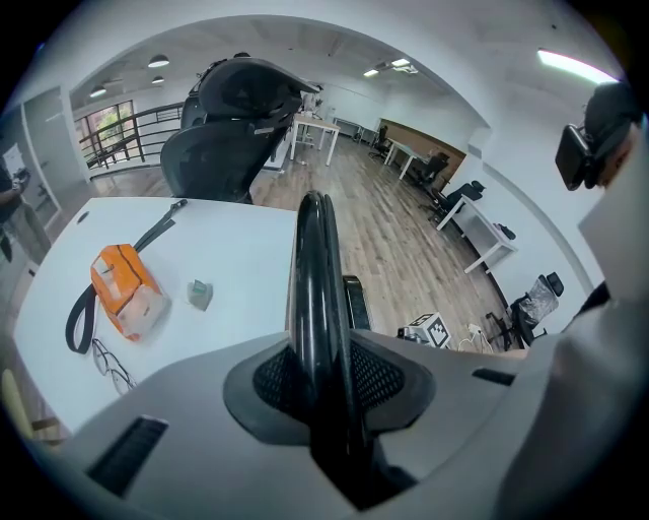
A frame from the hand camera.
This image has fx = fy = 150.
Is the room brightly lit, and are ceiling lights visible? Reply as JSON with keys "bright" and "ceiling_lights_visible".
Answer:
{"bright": true, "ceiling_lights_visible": true}
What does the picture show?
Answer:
A wide fisheye view of an office with a wood-look floor, white tables and black office chairs, with an orange pouch and a pair of glasses on the nearest table.
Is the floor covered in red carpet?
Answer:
No, the floor has a wood-plank look.
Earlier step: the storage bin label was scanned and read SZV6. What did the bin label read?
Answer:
SZV6
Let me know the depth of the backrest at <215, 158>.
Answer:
About 0.33m.
